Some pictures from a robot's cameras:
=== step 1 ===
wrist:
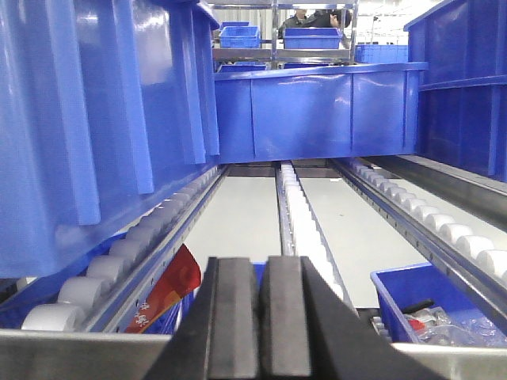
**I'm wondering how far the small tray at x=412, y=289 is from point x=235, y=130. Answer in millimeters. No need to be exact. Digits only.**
609

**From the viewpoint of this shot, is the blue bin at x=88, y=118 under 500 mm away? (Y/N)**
Y

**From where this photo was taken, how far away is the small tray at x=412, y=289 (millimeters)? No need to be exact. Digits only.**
972

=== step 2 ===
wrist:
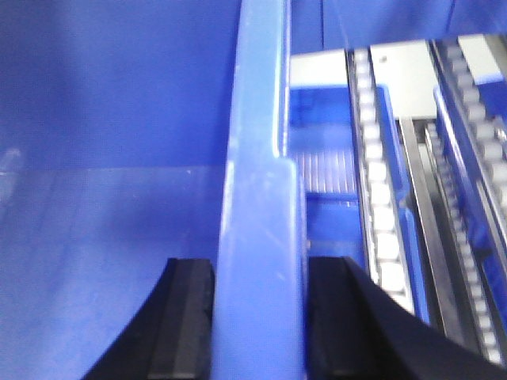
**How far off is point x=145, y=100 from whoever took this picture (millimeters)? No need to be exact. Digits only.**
260

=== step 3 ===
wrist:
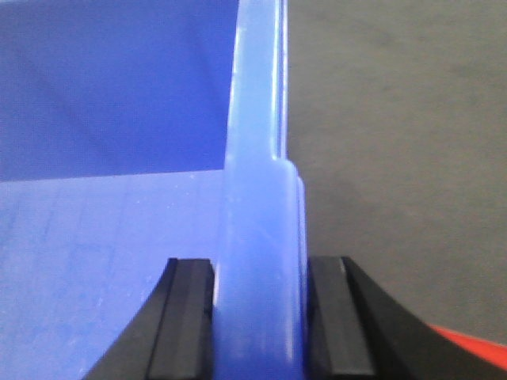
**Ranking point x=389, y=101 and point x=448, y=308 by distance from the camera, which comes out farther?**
point x=389, y=101

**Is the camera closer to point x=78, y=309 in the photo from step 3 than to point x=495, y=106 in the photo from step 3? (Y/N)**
Y

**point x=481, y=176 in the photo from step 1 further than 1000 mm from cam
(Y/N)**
N

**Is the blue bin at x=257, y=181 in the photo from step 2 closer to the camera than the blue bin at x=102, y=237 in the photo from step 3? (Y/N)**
Y

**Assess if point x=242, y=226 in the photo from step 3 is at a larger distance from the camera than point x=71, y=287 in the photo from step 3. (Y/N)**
N

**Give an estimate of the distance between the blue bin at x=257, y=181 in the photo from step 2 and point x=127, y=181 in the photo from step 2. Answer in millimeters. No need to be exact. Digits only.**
236

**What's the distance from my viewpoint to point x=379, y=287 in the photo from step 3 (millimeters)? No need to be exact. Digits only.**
94

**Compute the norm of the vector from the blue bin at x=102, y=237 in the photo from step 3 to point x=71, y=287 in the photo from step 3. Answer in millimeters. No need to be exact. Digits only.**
40

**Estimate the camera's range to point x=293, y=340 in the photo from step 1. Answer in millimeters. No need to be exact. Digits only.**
76

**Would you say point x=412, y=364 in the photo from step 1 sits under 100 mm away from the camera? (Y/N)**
Y

